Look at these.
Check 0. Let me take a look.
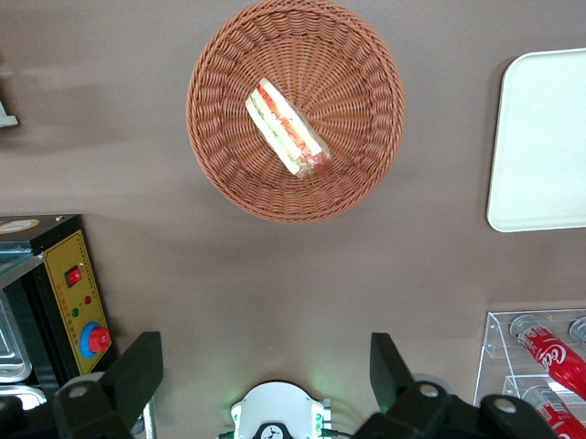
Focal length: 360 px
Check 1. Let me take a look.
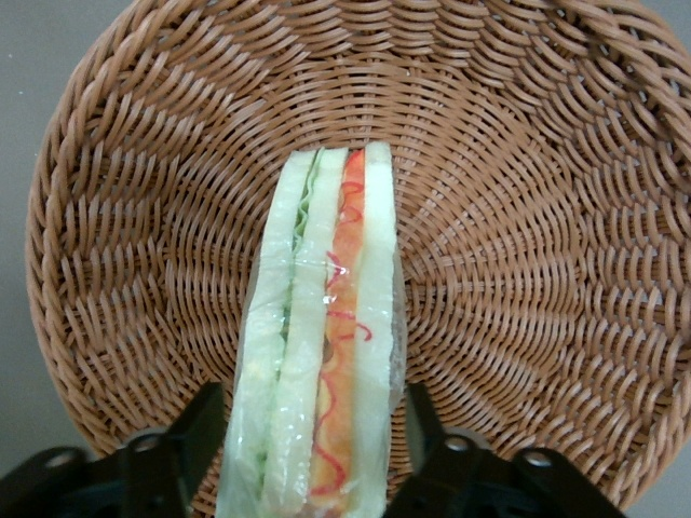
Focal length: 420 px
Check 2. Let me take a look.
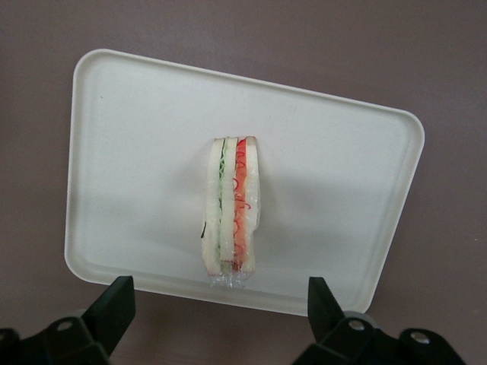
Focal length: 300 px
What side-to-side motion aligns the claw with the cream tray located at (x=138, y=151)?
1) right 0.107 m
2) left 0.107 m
2) left 0.107 m
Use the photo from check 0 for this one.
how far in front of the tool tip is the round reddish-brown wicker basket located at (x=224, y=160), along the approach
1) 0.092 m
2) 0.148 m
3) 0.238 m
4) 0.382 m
4) 0.382 m
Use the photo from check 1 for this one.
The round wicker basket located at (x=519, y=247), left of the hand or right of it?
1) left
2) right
2) right
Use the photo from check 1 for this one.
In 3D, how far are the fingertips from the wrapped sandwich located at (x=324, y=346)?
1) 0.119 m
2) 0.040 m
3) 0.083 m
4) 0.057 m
2) 0.040 m
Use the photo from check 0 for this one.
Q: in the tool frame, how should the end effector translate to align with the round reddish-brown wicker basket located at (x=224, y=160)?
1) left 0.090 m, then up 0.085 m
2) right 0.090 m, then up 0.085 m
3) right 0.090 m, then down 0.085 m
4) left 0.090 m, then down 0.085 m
1) left 0.090 m, then up 0.085 m
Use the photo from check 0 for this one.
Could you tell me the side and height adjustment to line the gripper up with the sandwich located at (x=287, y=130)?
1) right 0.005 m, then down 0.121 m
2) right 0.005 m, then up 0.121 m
2) right 0.005 m, then up 0.121 m
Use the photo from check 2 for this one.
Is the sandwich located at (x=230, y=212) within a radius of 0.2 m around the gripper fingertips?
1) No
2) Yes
2) Yes
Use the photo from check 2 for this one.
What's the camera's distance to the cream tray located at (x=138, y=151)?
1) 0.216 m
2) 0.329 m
2) 0.329 m
